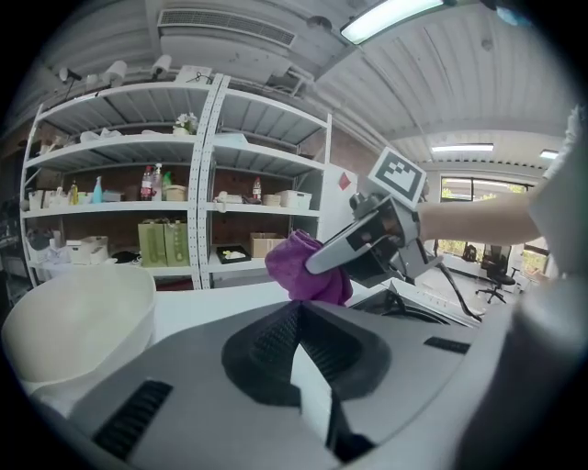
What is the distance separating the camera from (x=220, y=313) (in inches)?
9.94

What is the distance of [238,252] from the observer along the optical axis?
1.062 meters

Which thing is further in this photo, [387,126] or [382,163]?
[387,126]

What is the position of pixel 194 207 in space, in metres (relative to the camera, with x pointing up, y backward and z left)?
(0.171, -0.738, 0.631)

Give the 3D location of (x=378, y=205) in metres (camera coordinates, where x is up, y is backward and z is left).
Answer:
(0.033, -0.140, -0.091)

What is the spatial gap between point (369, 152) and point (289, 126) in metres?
2.212

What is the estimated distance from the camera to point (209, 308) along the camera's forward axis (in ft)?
0.848

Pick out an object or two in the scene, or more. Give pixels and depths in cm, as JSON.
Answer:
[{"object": "cloth", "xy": [288, 263], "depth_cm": 17.3}, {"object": "stove", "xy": [415, 307], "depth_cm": 17.8}]

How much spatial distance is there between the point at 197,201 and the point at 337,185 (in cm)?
125.8

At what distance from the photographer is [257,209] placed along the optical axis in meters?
0.963

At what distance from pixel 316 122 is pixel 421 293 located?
139.8 cm

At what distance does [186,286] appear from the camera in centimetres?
103.7

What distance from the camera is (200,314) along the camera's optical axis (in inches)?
9.25

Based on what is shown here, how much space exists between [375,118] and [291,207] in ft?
8.416

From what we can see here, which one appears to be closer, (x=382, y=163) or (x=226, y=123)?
(x=382, y=163)

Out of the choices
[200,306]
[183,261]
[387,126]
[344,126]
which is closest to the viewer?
[200,306]

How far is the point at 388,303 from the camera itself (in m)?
0.191

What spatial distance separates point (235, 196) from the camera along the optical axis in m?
0.956
